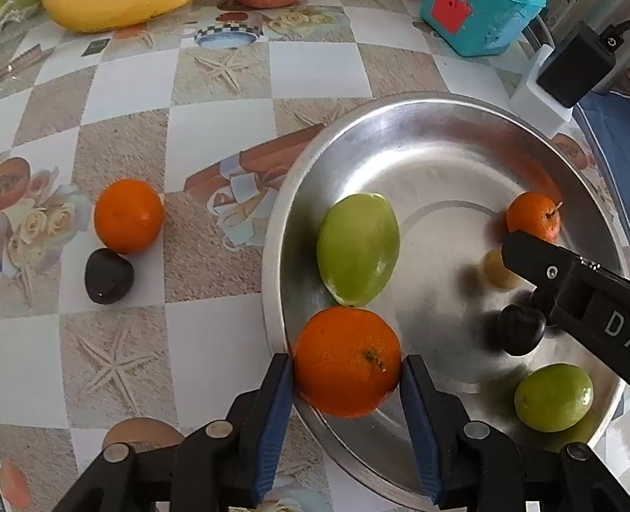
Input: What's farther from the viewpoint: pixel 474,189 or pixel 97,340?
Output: Pixel 474,189.
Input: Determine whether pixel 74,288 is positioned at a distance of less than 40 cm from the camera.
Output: Yes.
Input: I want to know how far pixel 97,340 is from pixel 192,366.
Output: 5.4 cm.
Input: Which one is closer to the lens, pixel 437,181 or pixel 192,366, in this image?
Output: Pixel 192,366.
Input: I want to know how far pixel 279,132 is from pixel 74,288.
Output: 14.7 cm.
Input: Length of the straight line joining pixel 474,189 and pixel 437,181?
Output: 2.7 cm.
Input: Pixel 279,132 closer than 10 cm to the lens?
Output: No.
